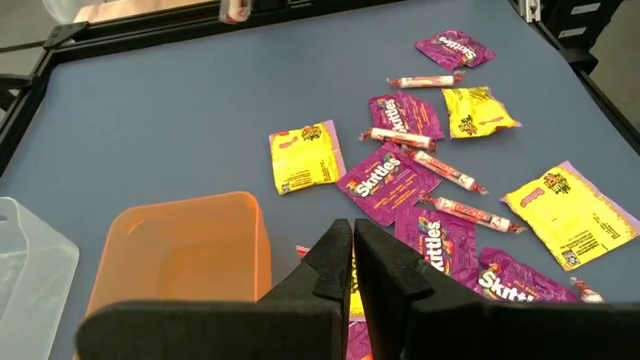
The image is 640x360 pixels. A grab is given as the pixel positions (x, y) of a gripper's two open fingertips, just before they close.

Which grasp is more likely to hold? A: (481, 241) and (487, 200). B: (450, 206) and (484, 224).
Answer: A

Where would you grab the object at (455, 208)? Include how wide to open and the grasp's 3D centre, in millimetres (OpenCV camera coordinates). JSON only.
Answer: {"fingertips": [[462, 230], [471, 200]], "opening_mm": 34, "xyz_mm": [136, 30, 302]}

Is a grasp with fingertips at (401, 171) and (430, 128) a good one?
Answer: Yes

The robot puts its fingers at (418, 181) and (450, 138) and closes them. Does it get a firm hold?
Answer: No

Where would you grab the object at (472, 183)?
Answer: [[411, 169], [437, 137]]

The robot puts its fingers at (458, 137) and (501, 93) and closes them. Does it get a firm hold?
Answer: No

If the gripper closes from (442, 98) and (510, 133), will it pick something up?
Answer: No

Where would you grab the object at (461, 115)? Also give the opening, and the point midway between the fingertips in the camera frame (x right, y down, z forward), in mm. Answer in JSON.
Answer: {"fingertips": [[437, 119], [512, 110]], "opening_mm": 83, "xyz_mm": [172, -77, 363]}

